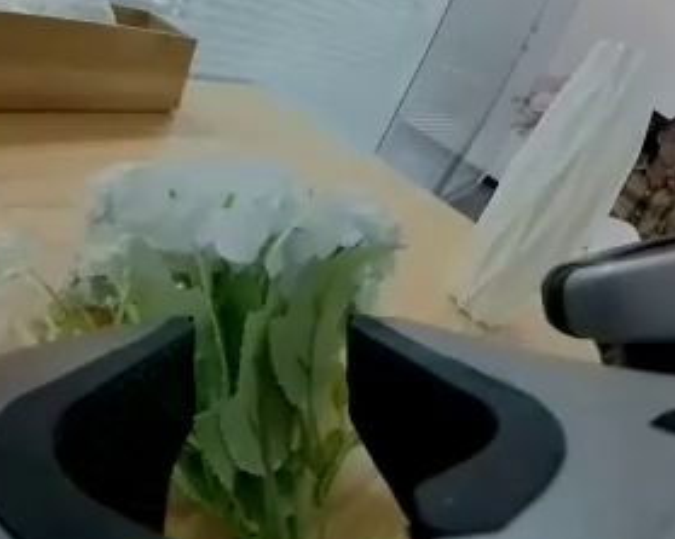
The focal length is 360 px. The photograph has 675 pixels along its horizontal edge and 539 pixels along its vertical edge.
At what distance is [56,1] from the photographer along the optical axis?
0.645 feet

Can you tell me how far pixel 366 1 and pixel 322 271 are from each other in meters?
0.709

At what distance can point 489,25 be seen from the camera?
1.072m

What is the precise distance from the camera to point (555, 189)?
0.219 metres

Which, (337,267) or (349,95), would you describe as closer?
(337,267)

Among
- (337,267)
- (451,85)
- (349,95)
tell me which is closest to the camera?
(337,267)

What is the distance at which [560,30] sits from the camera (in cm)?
198.4

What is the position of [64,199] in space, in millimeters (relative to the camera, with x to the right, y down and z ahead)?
(-164, -33, 182)

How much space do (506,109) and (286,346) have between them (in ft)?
8.149

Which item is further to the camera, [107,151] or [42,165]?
[107,151]

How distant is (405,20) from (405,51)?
0.098 meters

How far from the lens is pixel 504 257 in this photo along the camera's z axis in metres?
0.254

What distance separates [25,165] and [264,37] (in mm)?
446

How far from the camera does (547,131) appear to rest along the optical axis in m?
0.218

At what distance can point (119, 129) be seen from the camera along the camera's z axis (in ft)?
0.861

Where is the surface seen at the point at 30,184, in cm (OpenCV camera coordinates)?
(-18.6, -4.0, 17.3)

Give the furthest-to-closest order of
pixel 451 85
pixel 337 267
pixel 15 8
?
pixel 451 85, pixel 15 8, pixel 337 267

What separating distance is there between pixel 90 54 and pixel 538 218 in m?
0.357

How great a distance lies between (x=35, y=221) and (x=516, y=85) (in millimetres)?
2394

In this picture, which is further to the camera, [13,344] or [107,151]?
[107,151]

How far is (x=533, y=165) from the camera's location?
228 millimetres

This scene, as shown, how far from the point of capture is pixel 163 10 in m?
0.338

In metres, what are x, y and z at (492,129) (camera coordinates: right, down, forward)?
(0.982, -0.807, 2.098)
